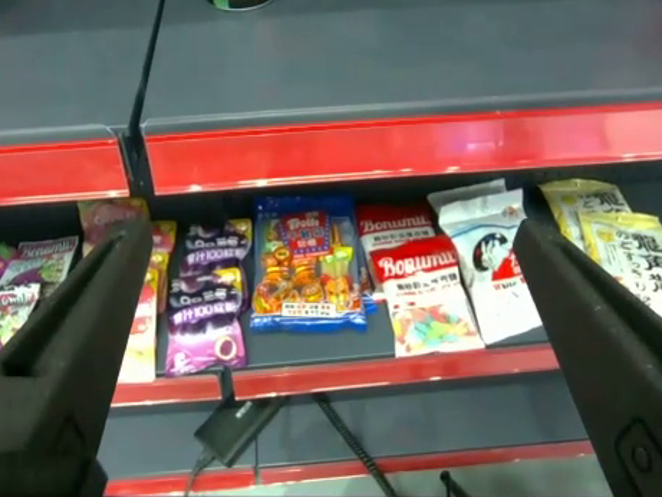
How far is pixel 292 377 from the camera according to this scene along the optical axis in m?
0.630

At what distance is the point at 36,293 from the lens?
2.126 feet

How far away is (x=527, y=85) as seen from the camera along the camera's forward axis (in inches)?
12.92

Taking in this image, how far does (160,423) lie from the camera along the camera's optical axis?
92.3 cm

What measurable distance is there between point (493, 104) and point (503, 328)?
16.75 inches

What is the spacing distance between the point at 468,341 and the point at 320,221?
27.4 cm

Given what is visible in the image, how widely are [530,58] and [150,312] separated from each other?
0.541 metres

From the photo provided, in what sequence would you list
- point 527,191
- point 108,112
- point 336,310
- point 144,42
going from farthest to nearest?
point 527,191, point 336,310, point 144,42, point 108,112

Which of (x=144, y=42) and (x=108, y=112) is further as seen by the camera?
(x=144, y=42)

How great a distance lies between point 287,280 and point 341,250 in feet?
0.308

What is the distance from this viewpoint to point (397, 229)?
29.24 inches

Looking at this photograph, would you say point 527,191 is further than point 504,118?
Yes

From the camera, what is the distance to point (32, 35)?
1.241ft

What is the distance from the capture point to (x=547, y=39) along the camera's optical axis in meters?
0.368

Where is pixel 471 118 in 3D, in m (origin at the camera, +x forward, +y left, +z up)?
(0.316, -0.092, 0.085)

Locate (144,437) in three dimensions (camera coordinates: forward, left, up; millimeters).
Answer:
(907, 376, -382)

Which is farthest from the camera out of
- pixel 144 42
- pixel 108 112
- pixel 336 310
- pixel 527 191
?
pixel 527 191

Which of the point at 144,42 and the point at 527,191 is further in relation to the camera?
the point at 527,191

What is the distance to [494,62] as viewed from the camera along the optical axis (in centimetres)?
34.7

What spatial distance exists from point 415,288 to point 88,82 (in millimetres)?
480

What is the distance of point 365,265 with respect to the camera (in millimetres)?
701

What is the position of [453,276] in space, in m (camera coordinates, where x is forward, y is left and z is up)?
(0.672, -0.171, -0.041)

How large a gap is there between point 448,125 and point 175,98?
186 mm
